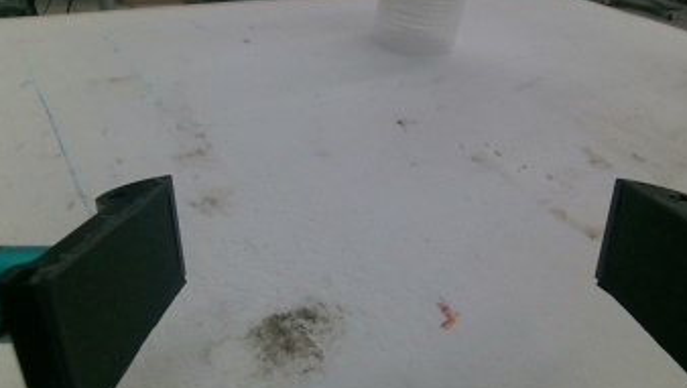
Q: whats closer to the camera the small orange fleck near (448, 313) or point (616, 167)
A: The small orange fleck near (448, 313).
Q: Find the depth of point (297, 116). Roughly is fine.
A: 259 mm.
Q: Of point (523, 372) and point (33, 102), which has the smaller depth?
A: Point (523, 372).
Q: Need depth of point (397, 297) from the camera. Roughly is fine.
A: 162 mm.
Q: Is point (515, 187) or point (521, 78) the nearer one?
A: Point (515, 187).
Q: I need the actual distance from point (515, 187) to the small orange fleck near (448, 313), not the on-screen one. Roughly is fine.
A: 96 mm.
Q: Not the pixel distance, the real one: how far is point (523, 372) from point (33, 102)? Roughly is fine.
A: 270 mm.
